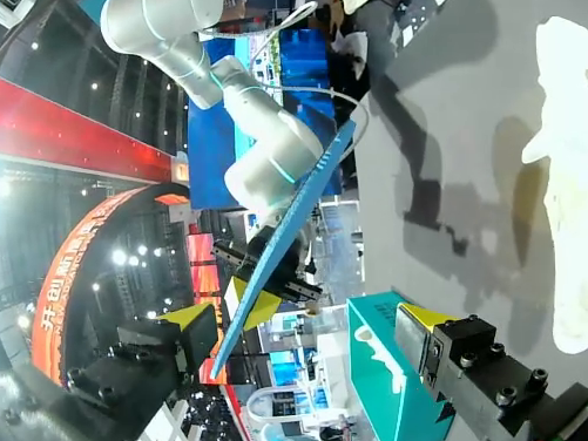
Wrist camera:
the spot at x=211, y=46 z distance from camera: 6.7 ft.
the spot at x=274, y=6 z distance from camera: 14.4 ft.
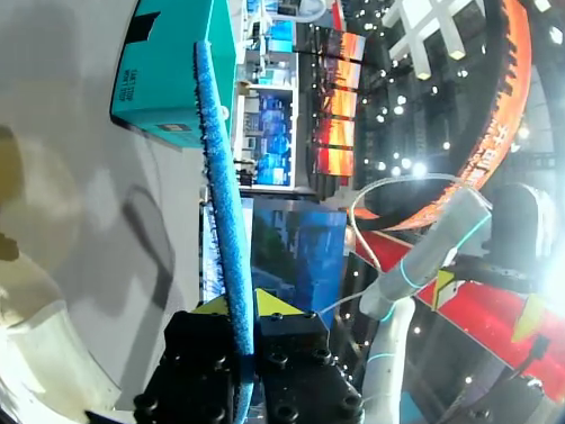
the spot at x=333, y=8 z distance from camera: 18.2 ft.
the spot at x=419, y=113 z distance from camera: 16.6 ft.
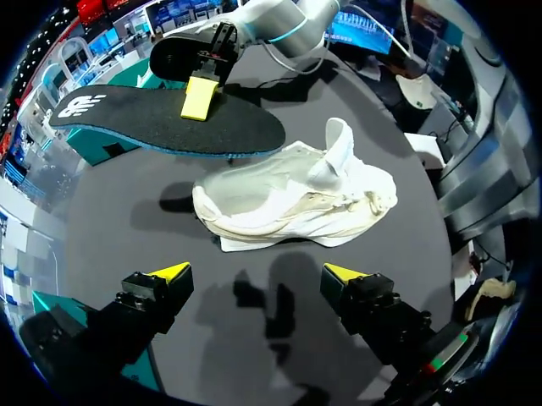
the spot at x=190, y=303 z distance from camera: 0.7 ft.
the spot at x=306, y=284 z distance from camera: 0.7 ft.
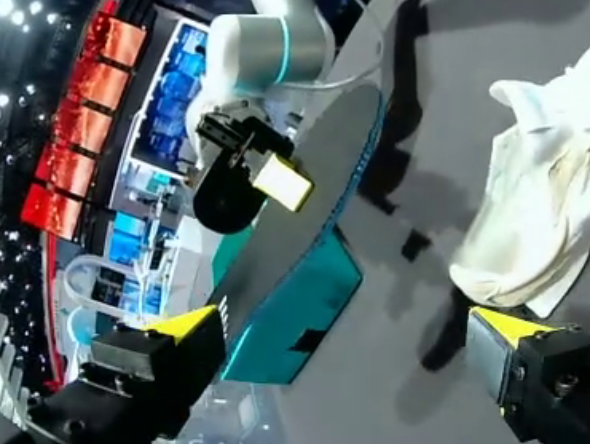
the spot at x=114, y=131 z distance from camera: 20.0 ft.
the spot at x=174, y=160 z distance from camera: 21.8 ft.
